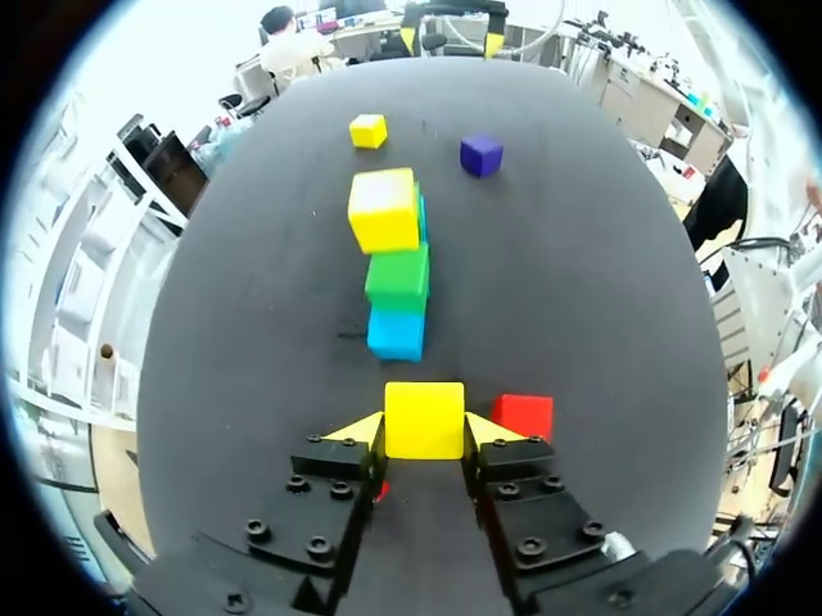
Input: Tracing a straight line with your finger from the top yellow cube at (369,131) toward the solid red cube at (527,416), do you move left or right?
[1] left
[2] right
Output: 2
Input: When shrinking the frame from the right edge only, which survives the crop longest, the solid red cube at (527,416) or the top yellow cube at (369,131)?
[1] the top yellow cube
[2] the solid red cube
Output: 1
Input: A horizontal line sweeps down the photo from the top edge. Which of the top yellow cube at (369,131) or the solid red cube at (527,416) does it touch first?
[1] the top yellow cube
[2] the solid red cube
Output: 1
